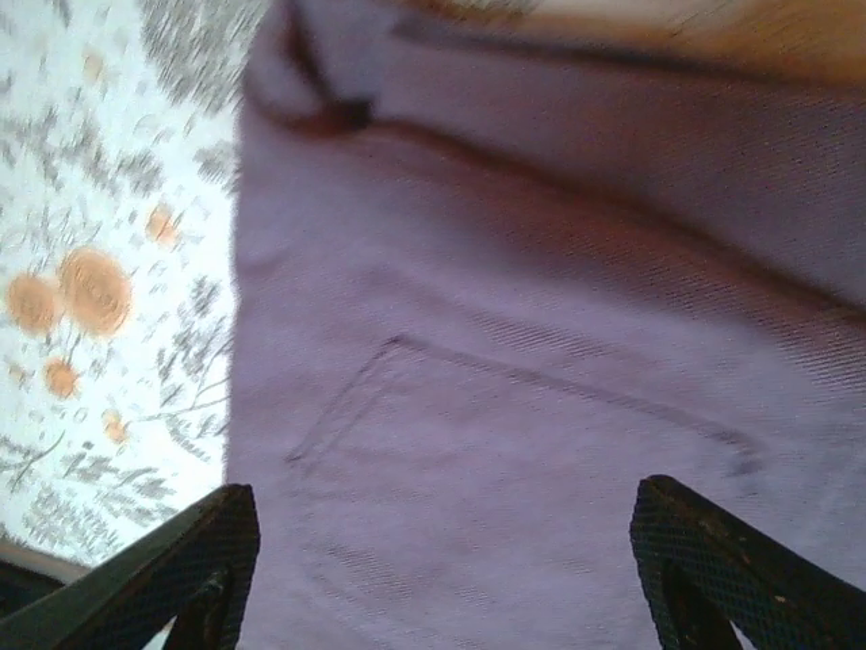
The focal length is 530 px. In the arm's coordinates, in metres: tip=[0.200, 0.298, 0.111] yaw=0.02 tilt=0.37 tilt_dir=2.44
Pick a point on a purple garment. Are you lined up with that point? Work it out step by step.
Purple garment: pixel (541, 408)
Spot straight below the gripper: (511, 378)
Error right in the image ≈ 0.010 m
Error up in the image ≈ -0.009 m
Image right, in the arm's axes = (cos(yaw), sin(yaw)) = (cos(0.02), sin(0.02)) = (1.000, 0.020)
Image up, in the arm's axes = (-sin(yaw), cos(yaw)) = (-0.020, 1.000)
Move = error right × image right + error up × image up = 0.010 × (1.000, 0.020) + (-0.009) × (-0.020, 1.000) = (0.010, -0.009) m
Goal = tip + move = (0.200, 0.298) + (0.010, -0.009) = (0.210, 0.289) m
Distance to move = √(0.010² + (-0.009)²) = 0.013 m
Lined up (within 0.02 m)? 0.013 < 0.02, so yes
